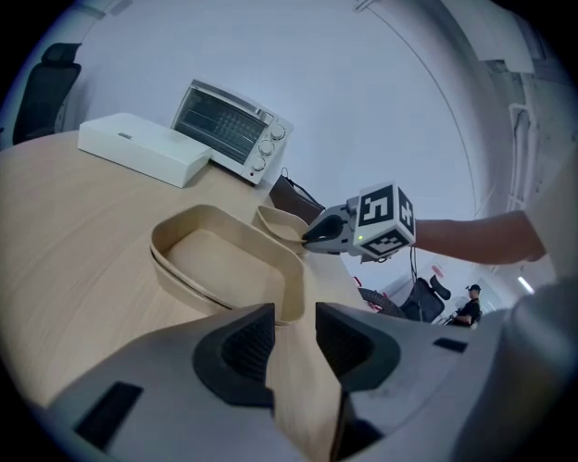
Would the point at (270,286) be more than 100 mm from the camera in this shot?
yes
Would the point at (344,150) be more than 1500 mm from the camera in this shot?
no
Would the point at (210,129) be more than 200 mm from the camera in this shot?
yes
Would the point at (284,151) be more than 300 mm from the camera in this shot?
yes
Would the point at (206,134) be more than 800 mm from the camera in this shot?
no
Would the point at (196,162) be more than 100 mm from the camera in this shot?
yes
